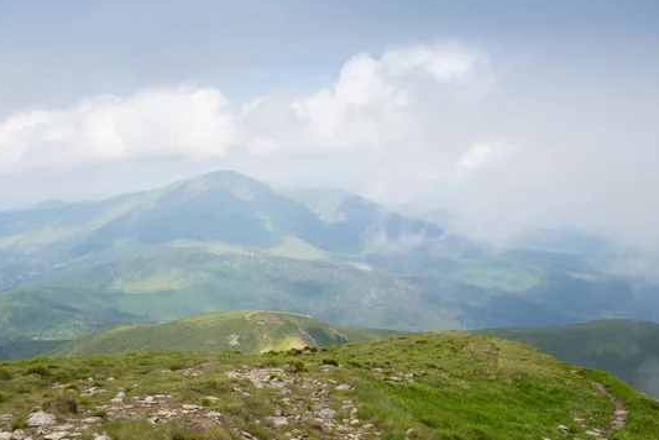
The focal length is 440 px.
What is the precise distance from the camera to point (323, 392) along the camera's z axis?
27248 mm

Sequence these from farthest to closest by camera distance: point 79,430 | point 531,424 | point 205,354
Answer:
point 205,354
point 531,424
point 79,430

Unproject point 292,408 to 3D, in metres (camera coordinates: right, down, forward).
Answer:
(-1.95, 10.07, 23.61)

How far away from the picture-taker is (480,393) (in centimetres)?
3341

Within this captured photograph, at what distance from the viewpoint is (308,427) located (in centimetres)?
2102

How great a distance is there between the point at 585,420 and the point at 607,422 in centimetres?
174

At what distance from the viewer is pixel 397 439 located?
64.4ft

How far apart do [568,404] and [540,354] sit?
2731cm

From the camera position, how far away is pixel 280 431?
19.8 metres

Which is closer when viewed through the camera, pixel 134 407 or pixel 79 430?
pixel 79 430

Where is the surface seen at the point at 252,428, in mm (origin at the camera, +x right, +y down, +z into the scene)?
(-3315, 9118, 19412)

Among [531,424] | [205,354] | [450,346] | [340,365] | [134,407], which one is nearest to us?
[134,407]

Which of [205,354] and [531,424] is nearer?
[531,424]

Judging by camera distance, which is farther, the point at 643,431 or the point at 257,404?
the point at 643,431

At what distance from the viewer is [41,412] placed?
19687mm

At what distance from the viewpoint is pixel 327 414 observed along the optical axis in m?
23.2

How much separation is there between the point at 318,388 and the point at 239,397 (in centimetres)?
689

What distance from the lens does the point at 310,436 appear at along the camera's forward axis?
64.3 feet

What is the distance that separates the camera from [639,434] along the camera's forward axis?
2871 cm

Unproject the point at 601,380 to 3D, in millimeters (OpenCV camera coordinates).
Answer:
(28507, 16896, 45554)

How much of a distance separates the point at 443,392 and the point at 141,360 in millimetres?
24523

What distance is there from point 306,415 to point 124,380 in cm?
1344

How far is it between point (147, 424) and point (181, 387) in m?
7.41
